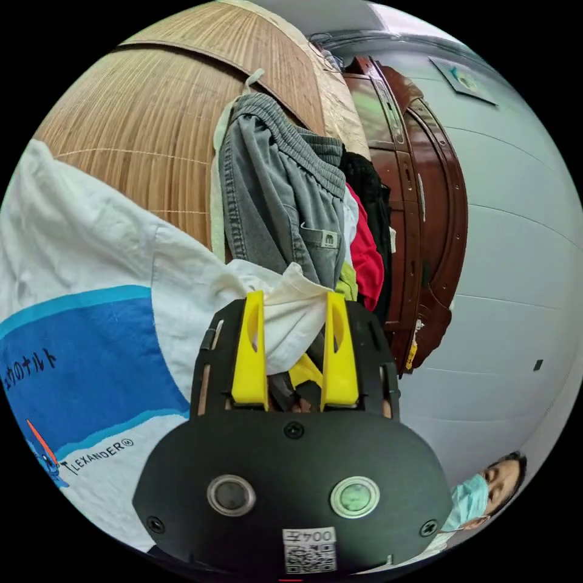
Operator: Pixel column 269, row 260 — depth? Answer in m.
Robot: 0.245
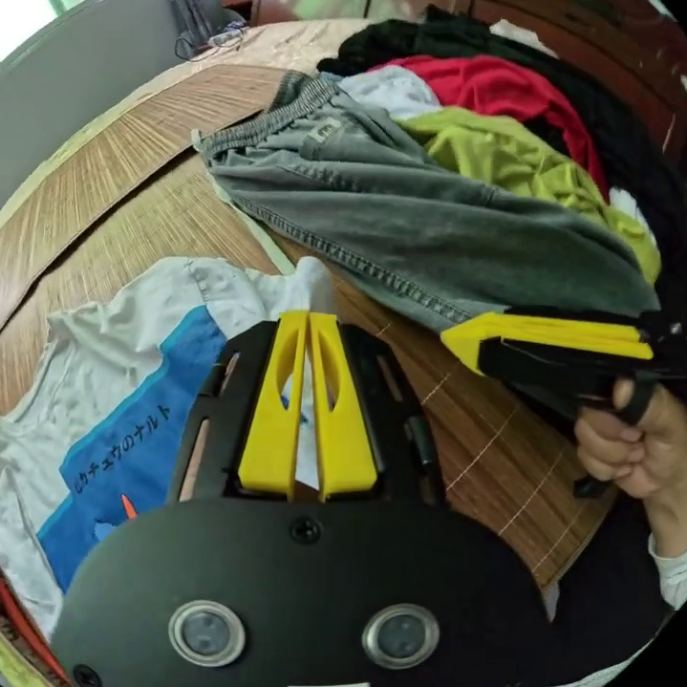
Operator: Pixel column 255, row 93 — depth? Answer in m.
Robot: 0.583
